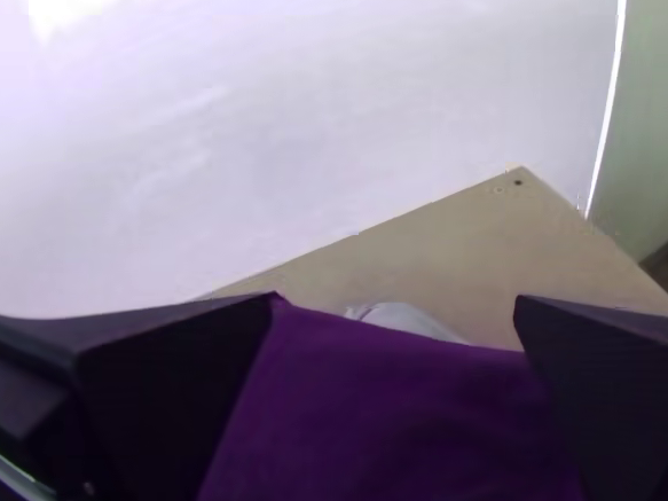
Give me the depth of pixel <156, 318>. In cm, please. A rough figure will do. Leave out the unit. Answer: 7
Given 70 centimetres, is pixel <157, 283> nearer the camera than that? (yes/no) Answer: yes
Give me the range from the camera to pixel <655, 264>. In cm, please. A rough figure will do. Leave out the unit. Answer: 107
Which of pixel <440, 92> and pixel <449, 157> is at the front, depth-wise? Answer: pixel <440, 92>
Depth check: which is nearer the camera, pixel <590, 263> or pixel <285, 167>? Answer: pixel <590, 263>
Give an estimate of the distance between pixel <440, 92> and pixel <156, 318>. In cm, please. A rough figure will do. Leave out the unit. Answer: 41
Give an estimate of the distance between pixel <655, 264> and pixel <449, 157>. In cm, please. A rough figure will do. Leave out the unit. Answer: 119
